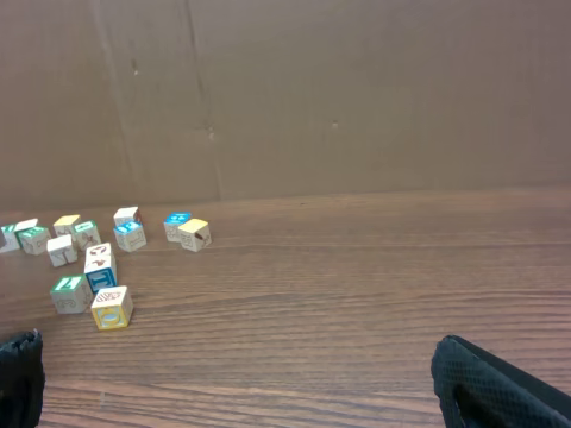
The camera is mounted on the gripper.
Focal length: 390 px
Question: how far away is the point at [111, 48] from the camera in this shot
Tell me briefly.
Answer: 0.551 metres or so.

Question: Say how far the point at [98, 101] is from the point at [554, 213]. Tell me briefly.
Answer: Looks like 0.668 metres.

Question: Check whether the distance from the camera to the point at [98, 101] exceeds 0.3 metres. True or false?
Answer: true

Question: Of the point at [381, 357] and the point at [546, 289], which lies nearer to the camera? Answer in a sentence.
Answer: That's the point at [381, 357].

